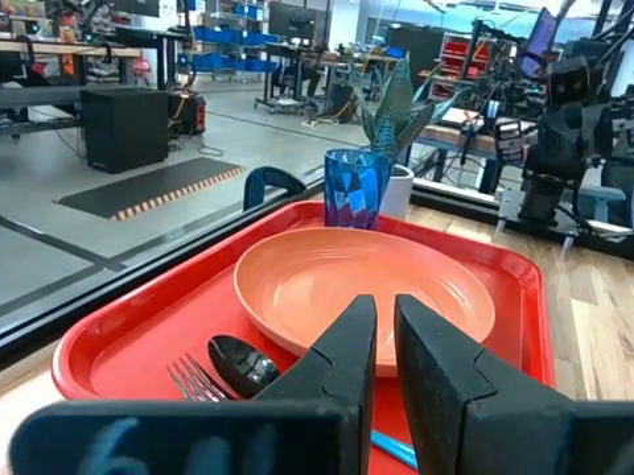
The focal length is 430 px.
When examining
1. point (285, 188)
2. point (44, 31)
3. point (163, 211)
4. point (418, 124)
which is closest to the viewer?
point (418, 124)

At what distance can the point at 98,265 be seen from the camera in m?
2.233

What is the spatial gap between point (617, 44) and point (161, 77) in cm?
467.8

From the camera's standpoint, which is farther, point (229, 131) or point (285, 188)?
point (229, 131)

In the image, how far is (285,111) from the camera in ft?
19.053

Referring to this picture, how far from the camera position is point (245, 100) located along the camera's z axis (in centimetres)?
608.1

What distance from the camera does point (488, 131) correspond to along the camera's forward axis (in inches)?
66.72

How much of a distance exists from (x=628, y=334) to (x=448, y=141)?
1.320 metres

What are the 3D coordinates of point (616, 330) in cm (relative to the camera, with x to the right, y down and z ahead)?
(33.1, 10.3, 44.5)

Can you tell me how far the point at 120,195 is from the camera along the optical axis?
122.68 inches

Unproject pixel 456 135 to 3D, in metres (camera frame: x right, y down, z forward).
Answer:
(0.546, -0.400, 1.636)

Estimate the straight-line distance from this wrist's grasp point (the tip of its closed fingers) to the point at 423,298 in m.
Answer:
0.355

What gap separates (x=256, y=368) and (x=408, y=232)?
1.202ft

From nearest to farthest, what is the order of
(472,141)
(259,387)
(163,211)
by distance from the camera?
1. (259,387)
2. (472,141)
3. (163,211)

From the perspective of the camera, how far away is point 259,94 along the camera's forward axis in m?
6.050

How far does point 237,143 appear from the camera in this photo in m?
4.618

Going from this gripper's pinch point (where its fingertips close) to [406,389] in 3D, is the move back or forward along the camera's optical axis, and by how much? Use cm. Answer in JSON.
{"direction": "back", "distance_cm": 1.8}

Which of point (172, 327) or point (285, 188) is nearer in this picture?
point (172, 327)

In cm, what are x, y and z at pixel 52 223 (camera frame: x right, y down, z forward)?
(-154.0, -8.1, 261.0)

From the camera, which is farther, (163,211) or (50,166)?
(50,166)

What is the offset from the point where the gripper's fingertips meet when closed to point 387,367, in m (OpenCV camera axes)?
(0.034, 0.077, 0.206)

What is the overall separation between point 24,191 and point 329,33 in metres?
3.441

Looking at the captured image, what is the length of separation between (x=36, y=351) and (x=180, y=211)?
2752mm

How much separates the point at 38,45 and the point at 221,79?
3055 millimetres

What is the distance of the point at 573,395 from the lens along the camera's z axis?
343 millimetres

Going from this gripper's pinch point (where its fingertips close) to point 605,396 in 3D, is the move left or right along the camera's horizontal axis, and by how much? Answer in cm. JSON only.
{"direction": "right", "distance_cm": 22.9}

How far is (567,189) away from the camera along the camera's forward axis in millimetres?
666
